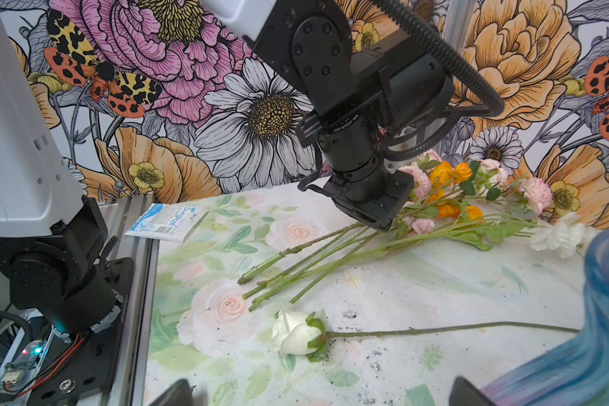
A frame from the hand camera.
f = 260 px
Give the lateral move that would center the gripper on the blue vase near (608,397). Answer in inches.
4.8 in to the right to line up with the blue vase near (608,397).
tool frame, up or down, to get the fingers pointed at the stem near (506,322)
In the gripper's own frame, pointing straight at the stem near (506,322) requires the gripper to move down.
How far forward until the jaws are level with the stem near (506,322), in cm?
About 20.0 cm along the axis.
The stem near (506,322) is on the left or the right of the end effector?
Going by the photo, right.
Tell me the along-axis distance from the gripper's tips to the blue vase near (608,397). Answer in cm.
I'd say 0.8 cm.
